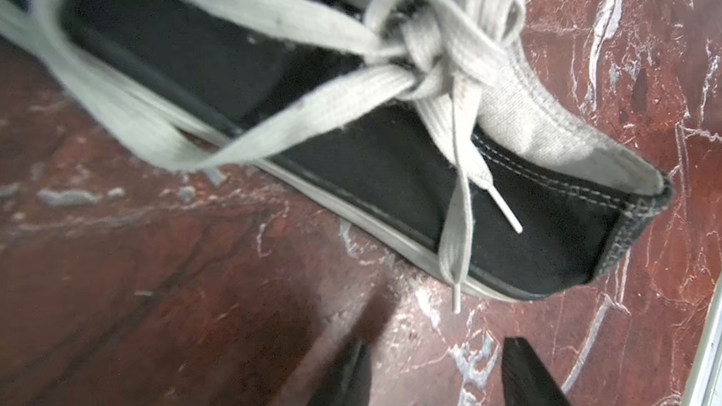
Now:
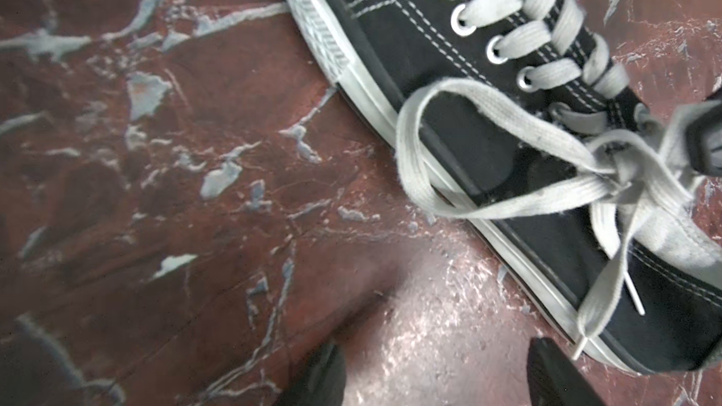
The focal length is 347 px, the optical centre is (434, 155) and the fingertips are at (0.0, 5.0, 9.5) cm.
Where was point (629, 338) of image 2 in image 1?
[506, 266]
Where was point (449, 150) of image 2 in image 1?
[158, 70]
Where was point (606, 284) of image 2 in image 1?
[457, 211]
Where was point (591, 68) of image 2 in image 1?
out of view
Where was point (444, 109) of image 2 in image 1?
[130, 8]
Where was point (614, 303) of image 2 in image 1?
[470, 232]
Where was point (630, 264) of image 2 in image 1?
[497, 177]
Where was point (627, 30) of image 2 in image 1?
out of view
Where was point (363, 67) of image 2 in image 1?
out of view
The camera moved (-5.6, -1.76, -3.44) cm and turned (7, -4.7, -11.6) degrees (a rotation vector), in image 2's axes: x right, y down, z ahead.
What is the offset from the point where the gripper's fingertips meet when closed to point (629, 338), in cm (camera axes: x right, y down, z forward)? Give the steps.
In image 1: (506, 266)
Lens distortion: small
With the camera's turn undone = (506, 266) rotated by (-7, 4.7, 11.6) degrees = (510, 334)
Parallax in x = 510 - 629 = -119 px
Pixels from centre = 510 - 434 = 76 px
Depth = (focal length * move right - pixels from centre * move ahead) / parallax = (347 * (-5.6) - 76 * (-3.44)) / (-119) = (-1943.2 - (-261.44)) / (-119) = -1681.76 / (-119) = 14.1 cm
Right of the camera ≈ 7.9 cm
Down from the camera ≈ 7.0 cm
From the fingertips = (right, down, depth) - fingertips = (7.9, 7.0, 14.1) - (0.0, 5.0, 9.5) = (7.9, 2.0, 4.6) cm
Between the fingers? no
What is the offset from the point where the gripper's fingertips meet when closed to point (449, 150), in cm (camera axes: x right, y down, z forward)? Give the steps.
In image 1: (158, 70)
Lens distortion: small
With the camera's turn undone = (158, 70) rotated by (-7, 4.7, 11.6) degrees = (225, 71)
Parallax in x = 225 - 449 = -224 px
Pixels from centre = 225 - 434 = -209 px
Depth = (focal length * move right - pixels from centre * move ahead) / parallax = (347 * (-5.6) - (-209) * (-3.44)) / (-224) = (-1943.2 - 718.96) / (-224) = -2662.16 / (-224) = 11.9 cm
Right of the camera = (x - centre x) * depth / focal length = (449 - 434) * 11.9 / 347 = 0.5 cm
Down from the camera = (y - centre y) * depth / focal length = (150 - 155) * 11.9 / 347 = -0.2 cm
From the fingertips = (right, down, depth) - fingertips = (0.5, -0.2, 11.9) - (0.0, 5.0, 9.5) = (0.5, -5.2, 2.4) cm
Between the fingers? no
